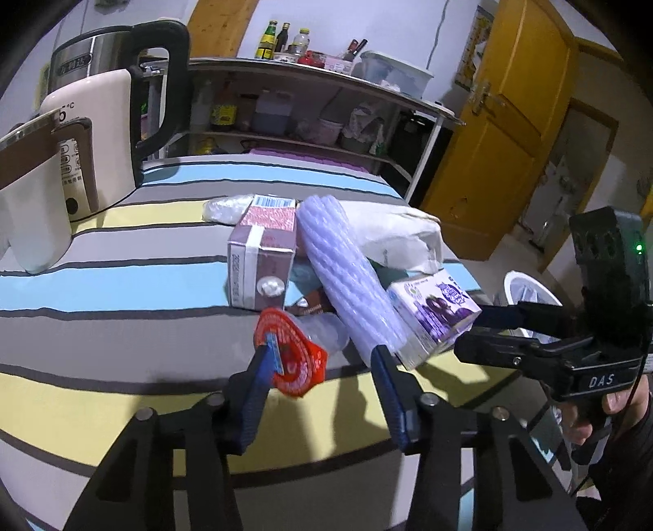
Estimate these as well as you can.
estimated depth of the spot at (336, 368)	0.148 meters.
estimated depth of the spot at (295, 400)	0.127 meters.
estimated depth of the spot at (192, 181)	0.269 meters.
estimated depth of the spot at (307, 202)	0.153 meters.
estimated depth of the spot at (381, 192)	0.377 meters.
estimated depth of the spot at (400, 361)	0.161 meters.
